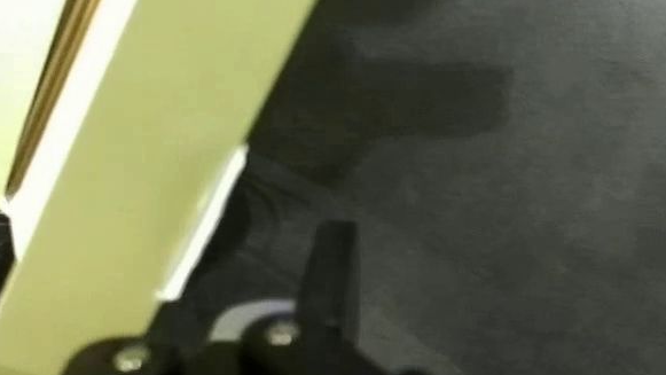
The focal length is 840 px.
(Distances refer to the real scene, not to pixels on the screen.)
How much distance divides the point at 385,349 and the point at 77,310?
0.967 feet

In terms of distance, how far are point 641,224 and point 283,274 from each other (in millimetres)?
177

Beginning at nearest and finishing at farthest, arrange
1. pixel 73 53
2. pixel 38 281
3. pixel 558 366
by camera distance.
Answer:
pixel 38 281
pixel 73 53
pixel 558 366

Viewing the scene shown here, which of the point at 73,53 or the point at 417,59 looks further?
the point at 417,59

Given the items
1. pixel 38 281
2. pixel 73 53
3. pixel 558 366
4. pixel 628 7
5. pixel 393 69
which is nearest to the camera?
pixel 38 281

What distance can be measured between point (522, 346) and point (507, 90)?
0.131 meters

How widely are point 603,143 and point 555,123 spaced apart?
0.025m

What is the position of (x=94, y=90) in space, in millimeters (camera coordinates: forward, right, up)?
(131, -35, 15)

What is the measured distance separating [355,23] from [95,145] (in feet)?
0.849

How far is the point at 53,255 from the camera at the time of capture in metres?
0.142

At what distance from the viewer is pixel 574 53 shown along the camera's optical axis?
0.367 meters

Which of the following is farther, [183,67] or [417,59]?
[417,59]

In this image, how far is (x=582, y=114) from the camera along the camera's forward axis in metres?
0.374

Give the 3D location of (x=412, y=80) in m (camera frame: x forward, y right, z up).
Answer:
(0.384, 0.037, 0.049)

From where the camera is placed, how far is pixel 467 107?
1.256 feet

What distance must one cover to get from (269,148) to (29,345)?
0.859 feet

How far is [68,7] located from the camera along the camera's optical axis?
9.49 inches

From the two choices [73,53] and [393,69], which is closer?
[73,53]

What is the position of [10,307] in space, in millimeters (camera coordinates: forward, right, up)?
(146, -52, -20)

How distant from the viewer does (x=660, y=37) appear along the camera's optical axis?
0.358 meters

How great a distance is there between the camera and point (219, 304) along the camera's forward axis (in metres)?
0.437

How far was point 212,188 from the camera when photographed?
0.471ft

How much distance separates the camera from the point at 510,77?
37.5 centimetres
